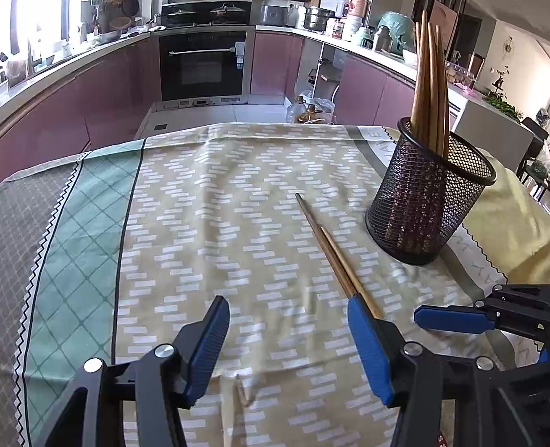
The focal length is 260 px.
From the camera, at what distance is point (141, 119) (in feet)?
5.82

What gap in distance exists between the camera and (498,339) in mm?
141

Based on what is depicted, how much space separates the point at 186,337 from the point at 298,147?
0.27 meters

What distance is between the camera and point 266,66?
2036 millimetres

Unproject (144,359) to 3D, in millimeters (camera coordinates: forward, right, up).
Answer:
(68, -43, -43)

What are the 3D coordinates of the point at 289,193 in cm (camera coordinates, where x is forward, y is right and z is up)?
(24.4, 1.3, 2.8)

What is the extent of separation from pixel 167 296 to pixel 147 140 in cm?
21.0

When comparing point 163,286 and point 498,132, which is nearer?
point 163,286

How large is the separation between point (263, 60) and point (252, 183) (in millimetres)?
2242

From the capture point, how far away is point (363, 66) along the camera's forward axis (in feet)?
3.33

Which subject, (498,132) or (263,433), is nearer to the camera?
(263,433)

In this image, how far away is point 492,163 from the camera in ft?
1.31

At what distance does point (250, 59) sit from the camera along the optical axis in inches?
76.65

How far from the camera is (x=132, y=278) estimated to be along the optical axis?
0.533ft

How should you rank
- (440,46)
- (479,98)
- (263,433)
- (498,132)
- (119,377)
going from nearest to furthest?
1. (119,377)
2. (263,433)
3. (440,46)
4. (498,132)
5. (479,98)

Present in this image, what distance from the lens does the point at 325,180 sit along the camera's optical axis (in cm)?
26.4

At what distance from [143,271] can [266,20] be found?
247.6cm

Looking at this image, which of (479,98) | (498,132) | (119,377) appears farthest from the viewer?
(479,98)

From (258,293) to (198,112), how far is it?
2.27 meters

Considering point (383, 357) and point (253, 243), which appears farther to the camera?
point (253, 243)

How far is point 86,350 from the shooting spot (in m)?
0.12

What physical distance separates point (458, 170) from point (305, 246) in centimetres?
12.6

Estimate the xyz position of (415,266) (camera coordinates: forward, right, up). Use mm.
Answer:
(195, 119, -36)
